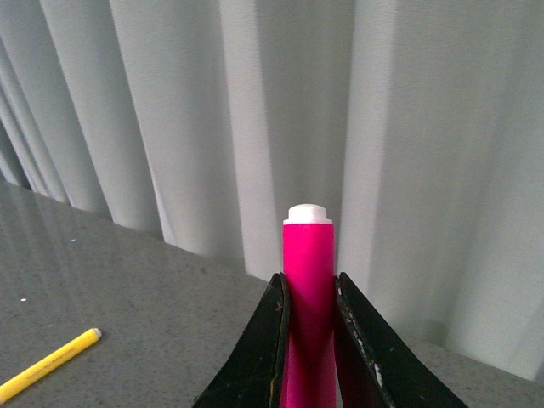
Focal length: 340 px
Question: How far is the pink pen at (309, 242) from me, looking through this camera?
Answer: 9.2 cm

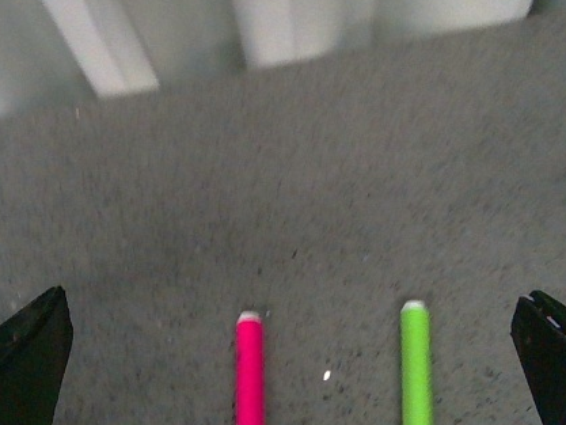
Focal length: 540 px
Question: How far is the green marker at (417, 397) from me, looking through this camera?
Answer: 30.5 cm

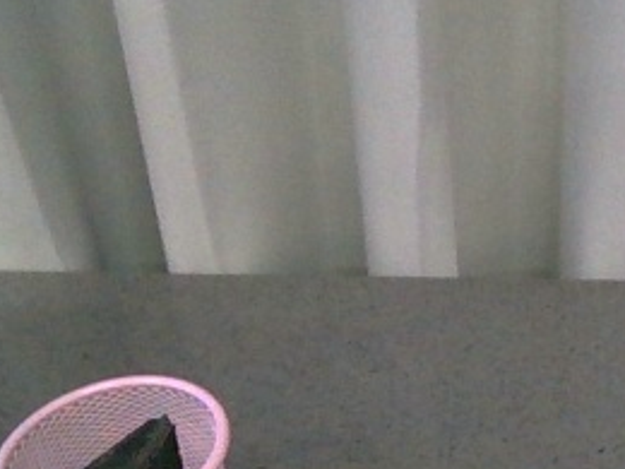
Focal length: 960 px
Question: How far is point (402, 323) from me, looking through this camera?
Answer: 61.2 cm

